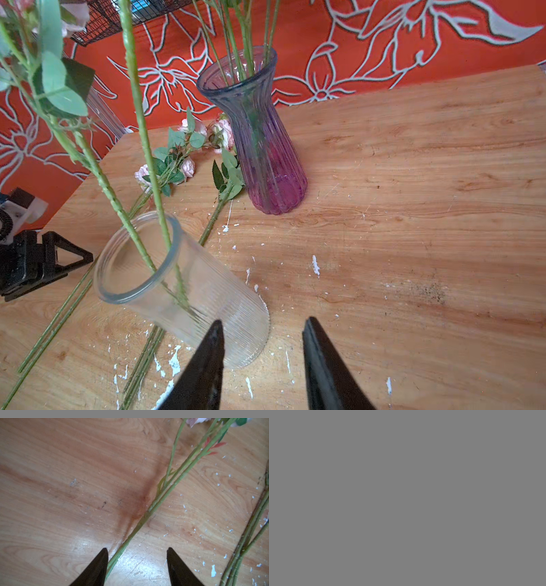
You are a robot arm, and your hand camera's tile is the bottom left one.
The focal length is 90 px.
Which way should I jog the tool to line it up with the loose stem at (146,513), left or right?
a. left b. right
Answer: b.
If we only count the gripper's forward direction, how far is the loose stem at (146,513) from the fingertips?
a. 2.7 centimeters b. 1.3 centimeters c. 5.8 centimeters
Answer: c.
